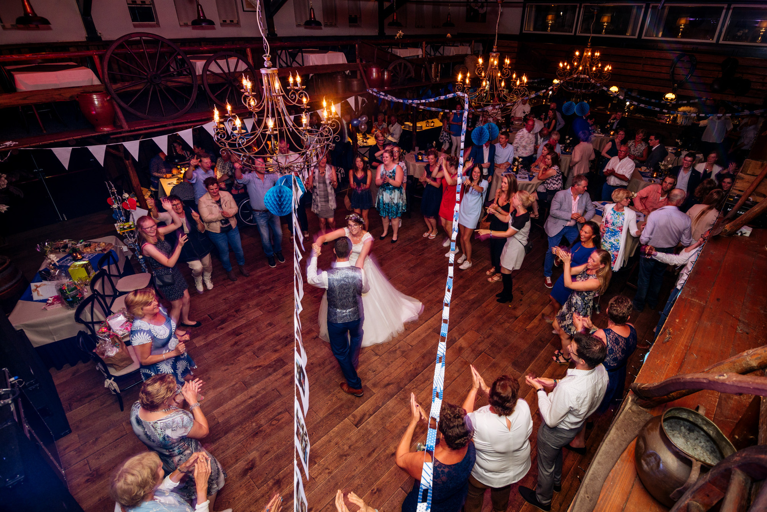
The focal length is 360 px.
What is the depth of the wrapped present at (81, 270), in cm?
360.5
